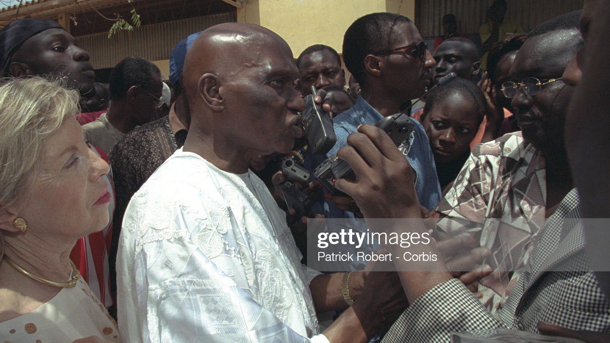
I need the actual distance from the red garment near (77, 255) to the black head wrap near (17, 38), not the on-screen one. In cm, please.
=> approx 77 cm
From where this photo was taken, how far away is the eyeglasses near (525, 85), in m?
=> Roughly 1.25 m.
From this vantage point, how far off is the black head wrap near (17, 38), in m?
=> Roughly 1.73 m from the viewpoint.
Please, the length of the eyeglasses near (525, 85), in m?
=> I'd say 0.13 m.
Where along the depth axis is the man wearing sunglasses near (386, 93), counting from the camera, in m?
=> 1.79 m.
